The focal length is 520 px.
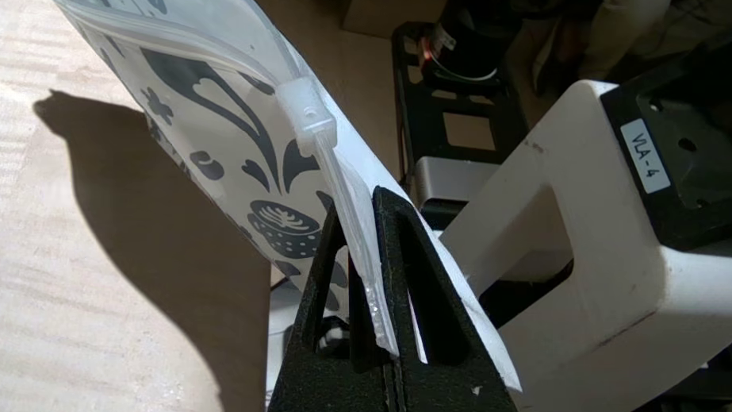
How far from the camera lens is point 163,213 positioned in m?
0.258

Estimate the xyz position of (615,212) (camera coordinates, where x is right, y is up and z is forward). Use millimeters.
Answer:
(121, -3, 262)

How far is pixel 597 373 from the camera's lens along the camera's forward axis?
0.303 metres

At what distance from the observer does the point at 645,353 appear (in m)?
0.279

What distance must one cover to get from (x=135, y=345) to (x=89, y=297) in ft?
0.102

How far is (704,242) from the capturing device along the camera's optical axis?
0.756 ft

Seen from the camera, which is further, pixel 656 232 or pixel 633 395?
pixel 633 395

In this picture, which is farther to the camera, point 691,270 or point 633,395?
point 633,395

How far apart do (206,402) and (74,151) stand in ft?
0.483

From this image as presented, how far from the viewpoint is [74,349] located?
210mm

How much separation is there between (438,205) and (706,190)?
0.280 meters

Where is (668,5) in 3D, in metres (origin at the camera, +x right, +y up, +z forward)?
(0.740, 0.492, 1.340)

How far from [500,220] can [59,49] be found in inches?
11.80

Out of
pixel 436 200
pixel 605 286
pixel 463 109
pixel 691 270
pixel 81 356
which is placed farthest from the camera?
pixel 463 109

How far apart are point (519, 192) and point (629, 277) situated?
0.358 feet

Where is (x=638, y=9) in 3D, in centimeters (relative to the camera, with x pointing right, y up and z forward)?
(64.5, 46.7, 129.6)

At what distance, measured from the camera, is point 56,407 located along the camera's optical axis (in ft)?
0.644

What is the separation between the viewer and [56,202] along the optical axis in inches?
9.51

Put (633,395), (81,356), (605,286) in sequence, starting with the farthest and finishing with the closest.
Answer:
(633,395) → (605,286) → (81,356)

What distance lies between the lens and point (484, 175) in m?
0.539

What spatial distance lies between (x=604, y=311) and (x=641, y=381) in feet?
0.304

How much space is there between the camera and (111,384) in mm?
208
